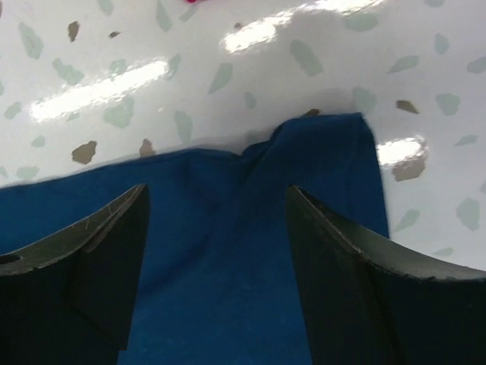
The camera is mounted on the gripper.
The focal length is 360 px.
[request] What is the separation between the fingertips and the navy cloth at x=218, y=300?
[reply] 9.7 cm
